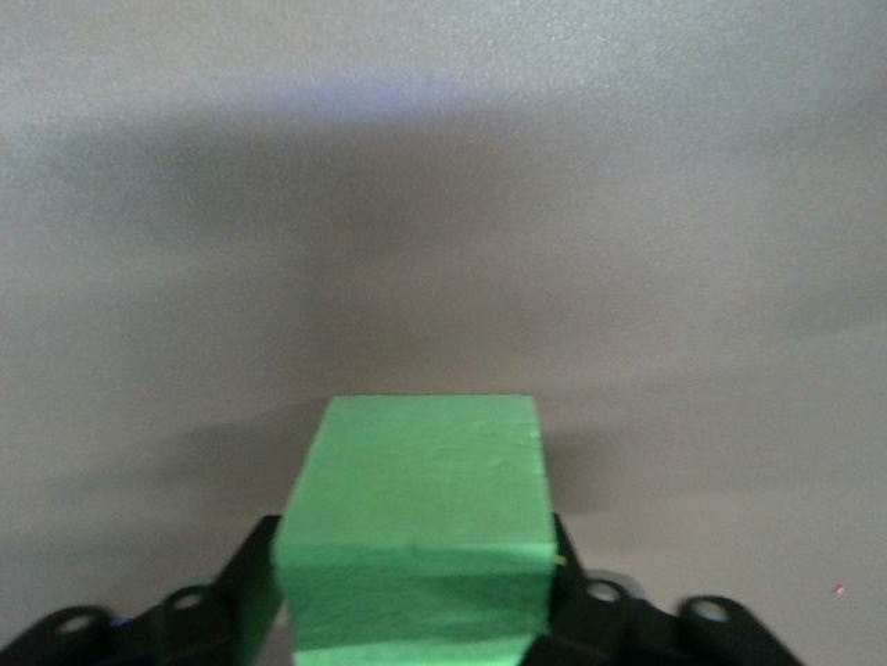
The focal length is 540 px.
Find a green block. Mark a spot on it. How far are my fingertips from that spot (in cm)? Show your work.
Where the fingertips would meet: at (411, 530), depth ≈ 16.4 cm
Green block: at (413, 554), depth ≈ 10.7 cm
Forward = object depth − fingertip depth = 10.7 − 16.4 = -5.7 cm
Right of the fingertips ≈ 0.4 cm
Down from the fingertips ≈ -1.6 cm
Total distance = √(forward² + right² + down²) = √((-5.7)² + 0.4² + (-1.6)²) = 5.9 cm
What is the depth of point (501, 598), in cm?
11.2
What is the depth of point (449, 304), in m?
0.147
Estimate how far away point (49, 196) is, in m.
0.136
